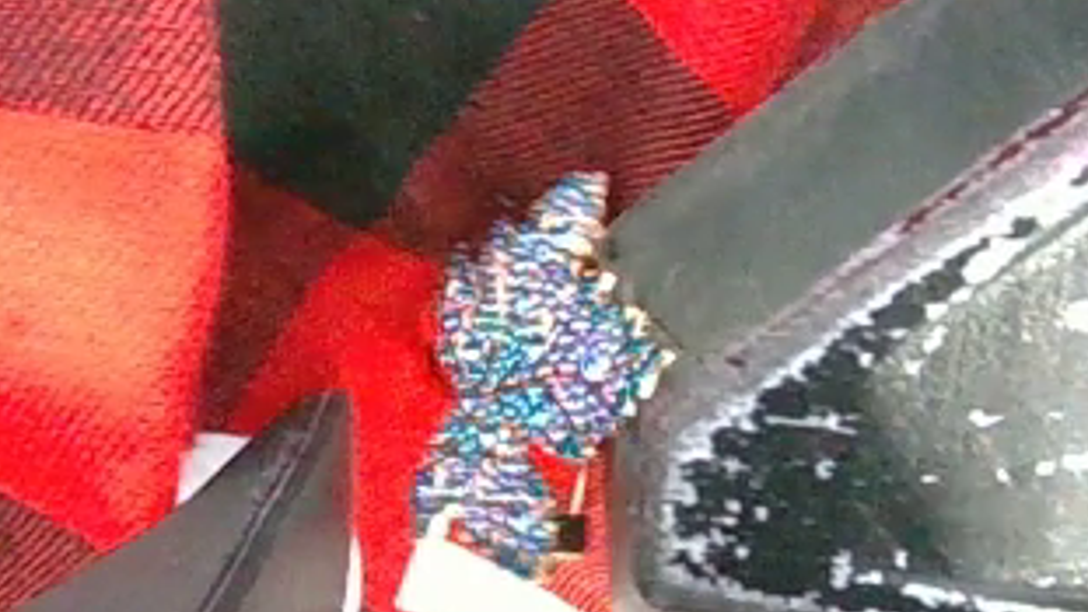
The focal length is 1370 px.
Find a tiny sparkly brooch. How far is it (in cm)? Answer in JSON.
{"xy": [550, 354], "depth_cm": 15.2}
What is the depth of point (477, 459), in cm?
15.5
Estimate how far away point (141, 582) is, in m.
0.092
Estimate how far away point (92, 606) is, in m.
0.088
